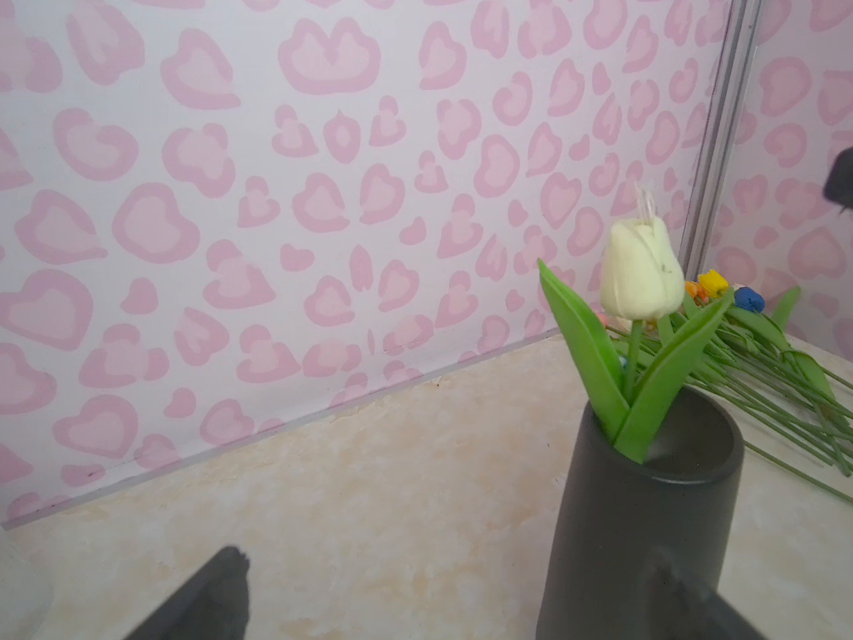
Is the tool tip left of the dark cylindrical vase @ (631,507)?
Yes
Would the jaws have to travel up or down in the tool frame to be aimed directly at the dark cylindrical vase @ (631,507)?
Down
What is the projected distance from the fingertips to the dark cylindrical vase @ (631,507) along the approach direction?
8.0 centimeters
